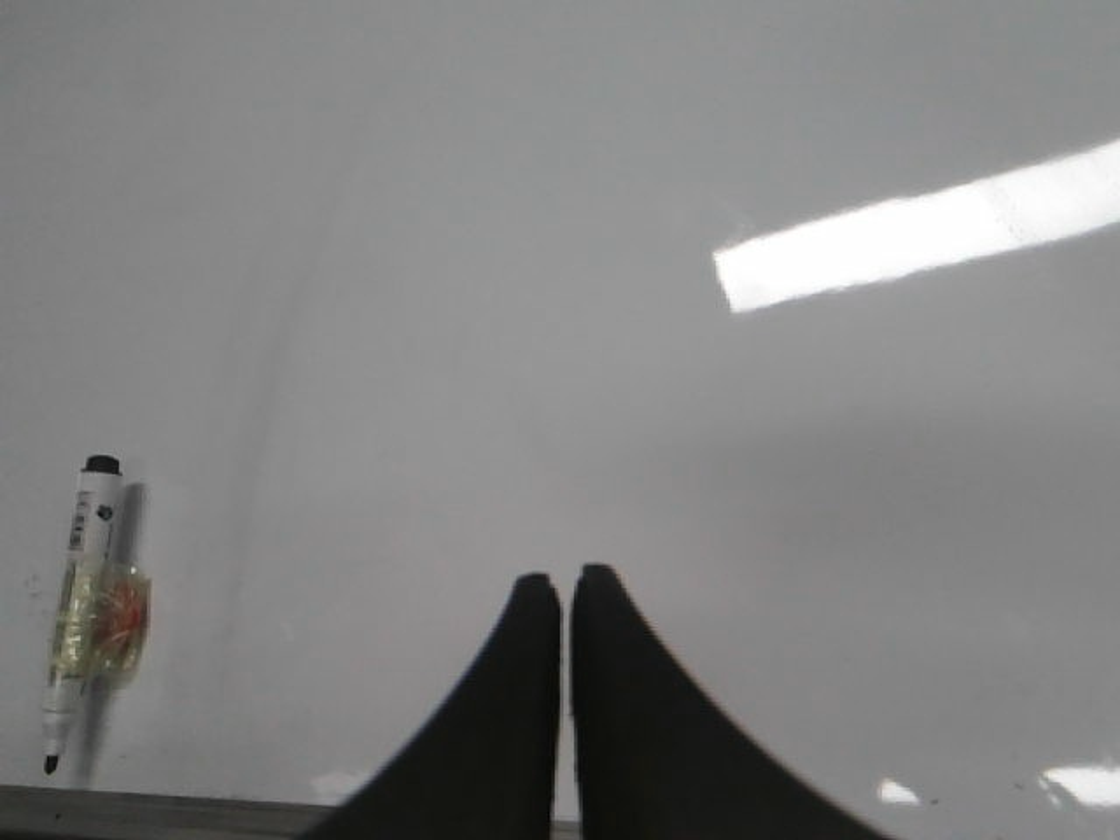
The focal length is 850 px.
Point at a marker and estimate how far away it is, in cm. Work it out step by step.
Pixel: (98, 482)
Edge pixels: (51, 773), (104, 455)
Apparent size = sqrt((104 - 51)**2 + (773 - 455)**2) = 322 px
Real size ~ 13.4 cm
Depth = focal length * real size / apparent size = 850 * 13.4 / 322 = 35.4 cm
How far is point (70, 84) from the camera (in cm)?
49.3
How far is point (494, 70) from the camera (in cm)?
38.0
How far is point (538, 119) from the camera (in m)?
0.365
